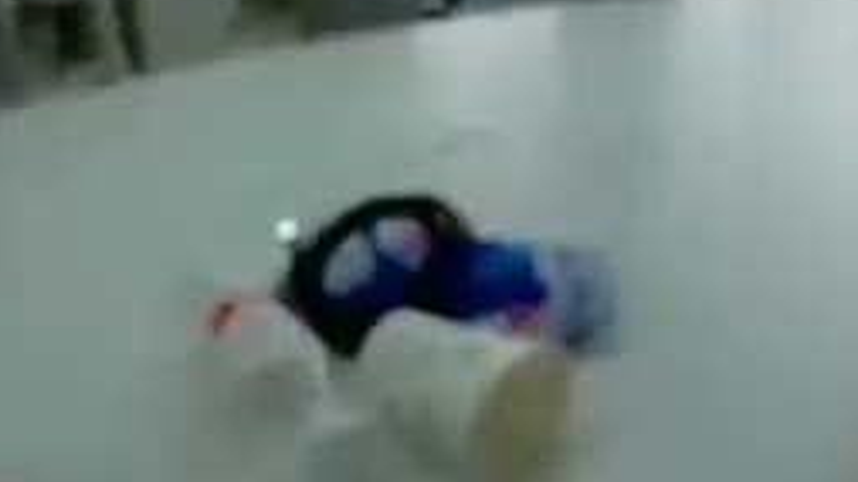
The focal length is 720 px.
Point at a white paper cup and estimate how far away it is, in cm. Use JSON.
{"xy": [476, 395], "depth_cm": 28.8}
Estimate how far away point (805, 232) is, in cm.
51.4
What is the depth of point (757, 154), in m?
0.67
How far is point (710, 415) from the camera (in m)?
0.34
